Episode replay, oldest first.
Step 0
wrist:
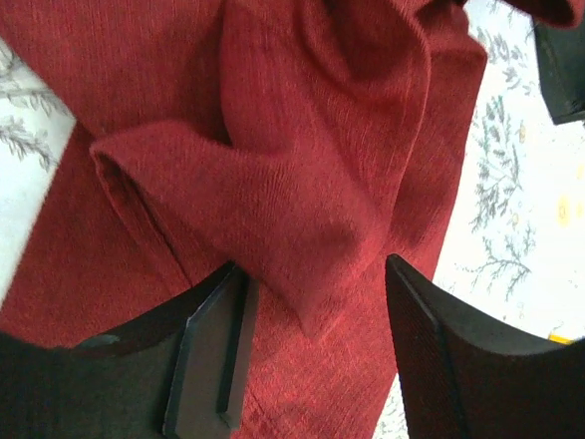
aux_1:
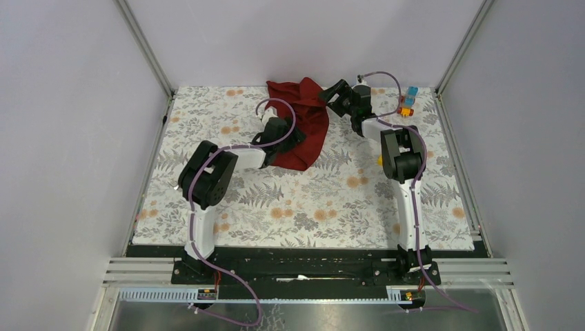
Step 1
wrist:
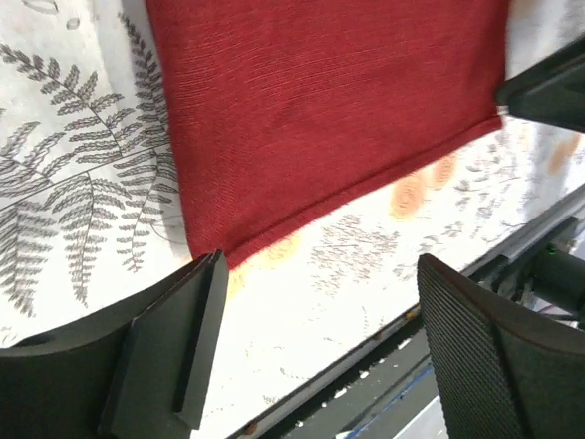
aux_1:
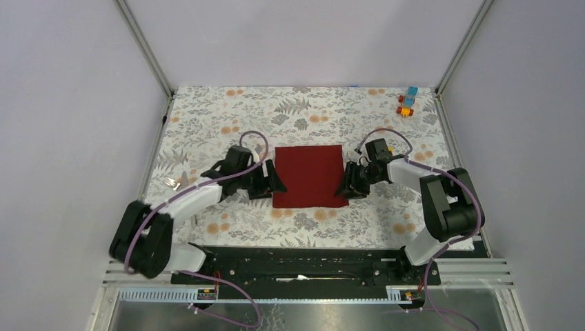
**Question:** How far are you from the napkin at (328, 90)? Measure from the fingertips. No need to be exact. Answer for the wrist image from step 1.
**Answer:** It's 10cm.

